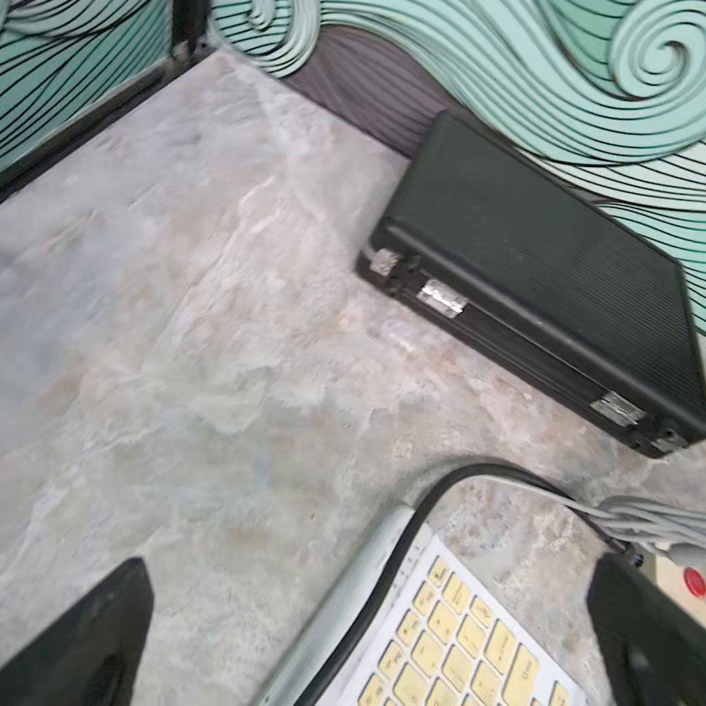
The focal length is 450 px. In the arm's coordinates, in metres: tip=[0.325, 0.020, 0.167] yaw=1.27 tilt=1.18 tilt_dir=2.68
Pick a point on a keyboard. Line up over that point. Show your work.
Keyboard: at (444, 648)
Spot straight below the gripper: (245, 642)
Offset right in the picture ≈ 0.107 m
Offset up in the picture ≈ 0.001 m
Picture right, in the arm's axes = (cos(yaw), sin(yaw)) = (cos(1.27), sin(1.27)) = (0.296, 0.955)
Picture up, in the arm's axes = (-sin(yaw), cos(yaw)) = (-0.955, 0.296)
Move = offset right × picture right + offset up × picture up = 0.107 × (0.296, 0.955) + 0.001 × (-0.955, 0.296) = (0.031, 0.102) m
Goal = tip + move = (0.325, 0.020) + (0.031, 0.102) = (0.356, 0.122) m
Length of the move = √(0.031² + 0.102²) = 0.107 m
Lined up already (within 0.02 m)? 0.107 ≥ 0.02, so no
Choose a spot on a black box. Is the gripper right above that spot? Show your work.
Black box: at (507, 259)
Spot straight below the gripper: (245, 642)
Offset right in the picture ≈ 0.150 m
Offset up in the picture ≈ 0.232 m
Picture right, in the arm's axes = (cos(yaw), sin(yaw)) = (cos(1.27), sin(1.27)) = (0.296, 0.955)
Picture up, in the arm's axes = (-sin(yaw), cos(yaw)) = (-0.955, 0.296)
Move = offset right × picture right + offset up × picture up = 0.150 × (0.296, 0.955) + 0.232 × (-0.955, 0.296) = (-0.177, 0.212) m
Goal = tip + move = (0.325, 0.020) + (-0.177, 0.212) = (0.148, 0.232) m
Length of the move = √((-0.177)² + 0.212²) = 0.276 m
Lined up (within 0.02 m)? 0.276 ≥ 0.02, so no
